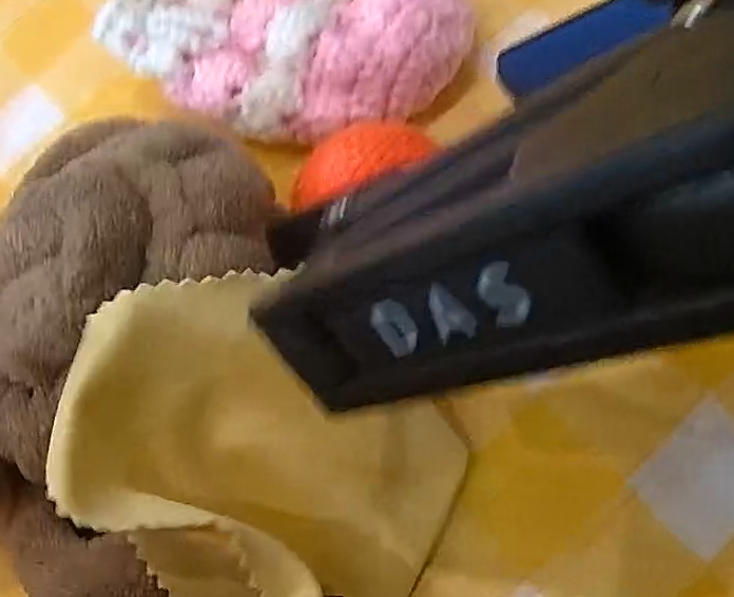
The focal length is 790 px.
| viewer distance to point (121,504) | 123 millimeters |
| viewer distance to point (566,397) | 173 millimeters |
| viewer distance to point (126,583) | 145 millimeters |
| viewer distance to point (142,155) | 158 millimeters |
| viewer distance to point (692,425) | 166 millimeters |
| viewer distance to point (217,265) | 147 millimeters |
